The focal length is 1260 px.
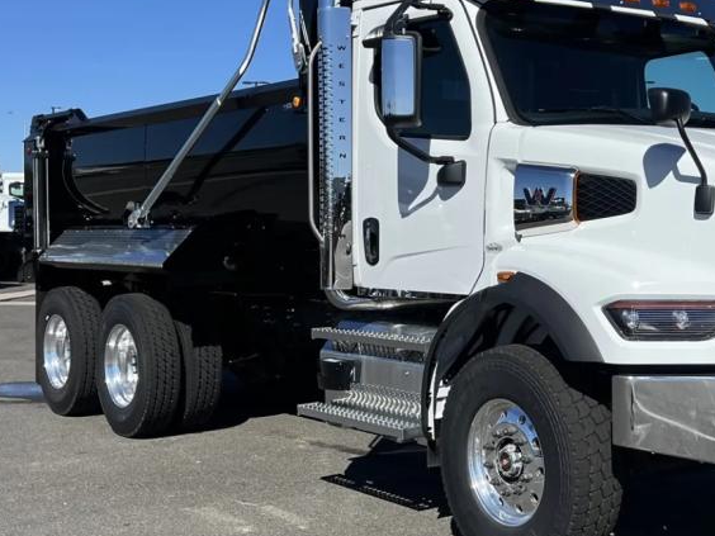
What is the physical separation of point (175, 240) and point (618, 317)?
419 cm

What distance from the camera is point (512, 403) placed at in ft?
17.7

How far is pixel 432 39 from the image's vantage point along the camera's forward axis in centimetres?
623

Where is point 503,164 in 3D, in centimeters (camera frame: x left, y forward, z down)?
(-68, 579, -48)

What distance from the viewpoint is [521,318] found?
5.48m

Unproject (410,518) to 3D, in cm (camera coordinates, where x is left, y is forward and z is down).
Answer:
(-27, 643, 127)

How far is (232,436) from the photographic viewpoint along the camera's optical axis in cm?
897

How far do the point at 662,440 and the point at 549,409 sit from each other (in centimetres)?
48

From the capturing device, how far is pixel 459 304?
5744mm

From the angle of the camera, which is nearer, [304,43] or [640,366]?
[640,366]

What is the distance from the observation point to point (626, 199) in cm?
522

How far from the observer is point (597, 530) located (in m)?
5.06

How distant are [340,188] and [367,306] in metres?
0.68

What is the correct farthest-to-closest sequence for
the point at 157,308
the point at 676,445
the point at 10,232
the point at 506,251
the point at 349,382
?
the point at 10,232 → the point at 157,308 → the point at 349,382 → the point at 506,251 → the point at 676,445

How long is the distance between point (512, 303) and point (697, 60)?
2.06 m

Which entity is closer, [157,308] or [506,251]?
[506,251]

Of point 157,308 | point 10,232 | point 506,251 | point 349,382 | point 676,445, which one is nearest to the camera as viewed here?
point 676,445

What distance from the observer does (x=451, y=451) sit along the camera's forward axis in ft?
18.6

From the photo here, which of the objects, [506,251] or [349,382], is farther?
[349,382]

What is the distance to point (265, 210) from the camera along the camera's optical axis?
801cm

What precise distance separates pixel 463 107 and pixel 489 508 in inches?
75.3

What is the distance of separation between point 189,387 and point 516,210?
12.1 ft

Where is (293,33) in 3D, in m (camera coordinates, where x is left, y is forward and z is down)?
(0.37, 7.42, -1.37)
